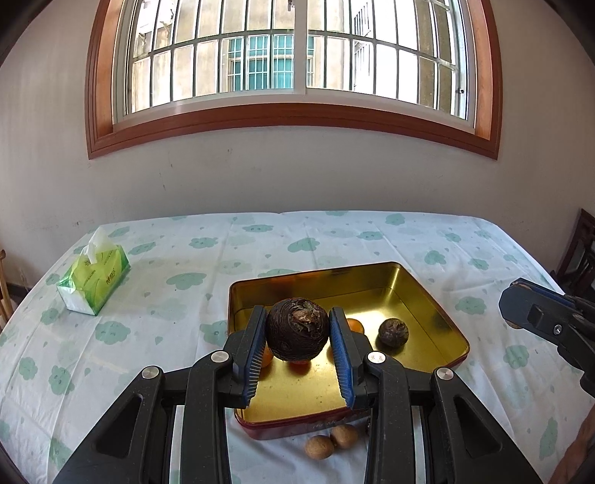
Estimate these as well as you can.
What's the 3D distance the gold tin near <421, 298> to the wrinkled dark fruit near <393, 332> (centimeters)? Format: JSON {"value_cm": 6.5}
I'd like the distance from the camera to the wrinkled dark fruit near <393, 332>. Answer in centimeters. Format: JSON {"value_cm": 23.8}
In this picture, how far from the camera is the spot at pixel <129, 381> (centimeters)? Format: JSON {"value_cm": 18.0}
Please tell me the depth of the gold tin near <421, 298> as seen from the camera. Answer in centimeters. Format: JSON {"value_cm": 26.6}
